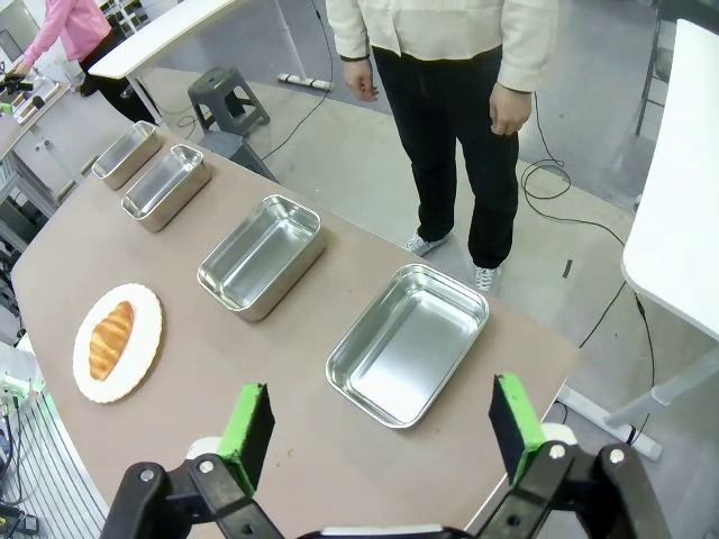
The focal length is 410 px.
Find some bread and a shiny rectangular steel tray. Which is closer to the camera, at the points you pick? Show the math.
Bread: at (110, 334), depth: about 58.6 cm
Shiny rectangular steel tray: at (400, 353), depth: about 50.5 cm
Comparison: 50.5 < 58.6
Closer to the camera: shiny rectangular steel tray
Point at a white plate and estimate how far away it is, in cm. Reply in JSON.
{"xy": [136, 359], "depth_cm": 57.4}
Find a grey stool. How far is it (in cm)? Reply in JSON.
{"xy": [214, 90], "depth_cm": 193.4}
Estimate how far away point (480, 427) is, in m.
0.435
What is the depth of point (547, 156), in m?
1.774
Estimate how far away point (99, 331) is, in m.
0.582
